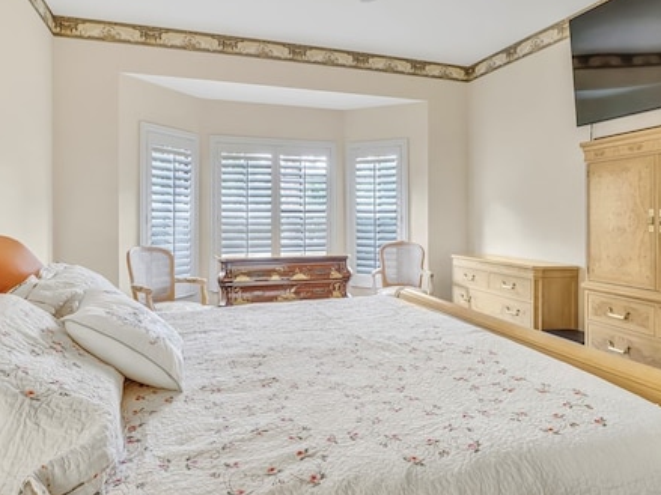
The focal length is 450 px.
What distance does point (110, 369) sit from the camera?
1.27 m

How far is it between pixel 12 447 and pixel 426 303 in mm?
2231

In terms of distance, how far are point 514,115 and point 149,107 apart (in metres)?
3.35

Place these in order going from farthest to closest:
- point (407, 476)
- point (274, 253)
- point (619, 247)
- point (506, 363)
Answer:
point (274, 253)
point (619, 247)
point (506, 363)
point (407, 476)

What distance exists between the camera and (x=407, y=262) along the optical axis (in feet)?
15.1

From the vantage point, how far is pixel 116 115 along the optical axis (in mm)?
3689

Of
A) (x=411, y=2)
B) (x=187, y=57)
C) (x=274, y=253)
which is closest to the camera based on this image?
(x=411, y=2)

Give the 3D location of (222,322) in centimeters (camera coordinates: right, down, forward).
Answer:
(-54, 37, 225)

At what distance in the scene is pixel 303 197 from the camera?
4.94 meters

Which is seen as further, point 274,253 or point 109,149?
point 274,253

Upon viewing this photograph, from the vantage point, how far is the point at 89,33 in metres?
3.57

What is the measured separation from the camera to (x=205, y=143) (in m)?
4.59

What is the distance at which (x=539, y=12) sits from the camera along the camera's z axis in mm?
3367

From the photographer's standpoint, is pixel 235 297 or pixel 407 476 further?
pixel 235 297

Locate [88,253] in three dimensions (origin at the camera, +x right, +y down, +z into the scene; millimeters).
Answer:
(-2003, 43, 3705)

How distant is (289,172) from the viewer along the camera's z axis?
489 centimetres

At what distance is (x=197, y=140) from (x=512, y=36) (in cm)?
313

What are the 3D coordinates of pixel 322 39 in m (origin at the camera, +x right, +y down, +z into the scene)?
(-0.07, -1.90, 4.00)

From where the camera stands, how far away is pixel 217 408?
128cm

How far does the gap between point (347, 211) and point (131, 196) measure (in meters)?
2.25

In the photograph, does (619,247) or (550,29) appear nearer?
(619,247)

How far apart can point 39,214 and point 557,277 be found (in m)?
3.88

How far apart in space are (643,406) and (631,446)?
0.21m
